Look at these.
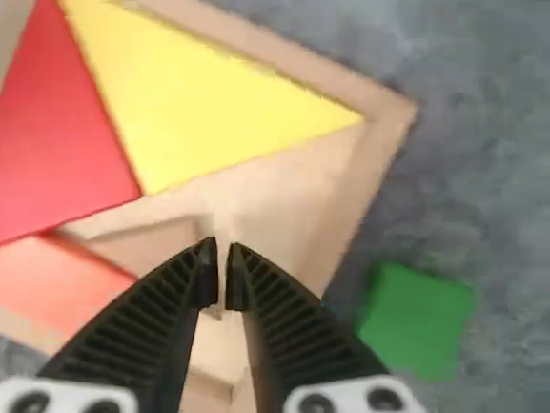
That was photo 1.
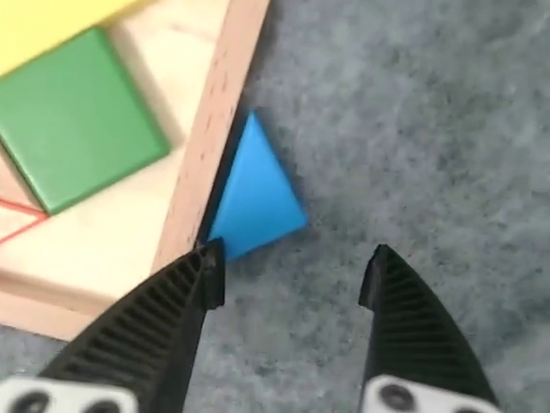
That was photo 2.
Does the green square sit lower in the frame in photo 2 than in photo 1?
no
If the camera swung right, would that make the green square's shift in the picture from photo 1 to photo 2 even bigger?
yes
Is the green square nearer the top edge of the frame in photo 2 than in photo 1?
yes
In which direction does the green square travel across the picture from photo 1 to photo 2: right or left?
left
